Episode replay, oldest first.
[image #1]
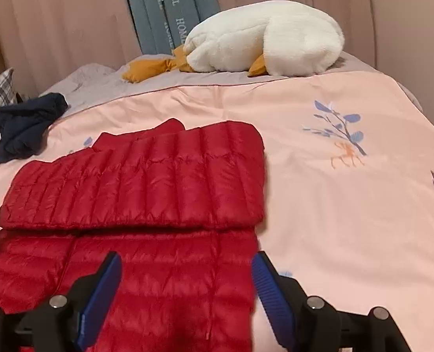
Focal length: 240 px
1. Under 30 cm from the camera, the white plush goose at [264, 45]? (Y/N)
N
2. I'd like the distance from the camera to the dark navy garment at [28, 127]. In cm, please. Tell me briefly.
56.9 cm from the camera.
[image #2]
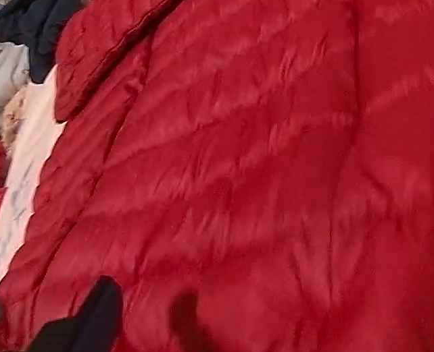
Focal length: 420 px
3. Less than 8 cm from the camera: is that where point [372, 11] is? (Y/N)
N
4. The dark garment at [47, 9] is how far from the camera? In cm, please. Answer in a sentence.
Its depth is about 75.4 cm.
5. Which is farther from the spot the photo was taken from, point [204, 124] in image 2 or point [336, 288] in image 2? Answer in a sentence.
Point [204, 124] in image 2 sits farther back.
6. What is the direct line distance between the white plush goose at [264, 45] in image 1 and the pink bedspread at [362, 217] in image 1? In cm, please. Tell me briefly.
Around 48.3 cm, point to point.
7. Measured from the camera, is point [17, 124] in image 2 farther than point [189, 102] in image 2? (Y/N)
Y
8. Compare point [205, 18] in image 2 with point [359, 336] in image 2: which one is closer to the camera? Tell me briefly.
Point [359, 336] in image 2, by the look of it.
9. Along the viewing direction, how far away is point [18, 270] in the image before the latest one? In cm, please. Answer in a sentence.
It's roughly 20.4 cm from the lens.
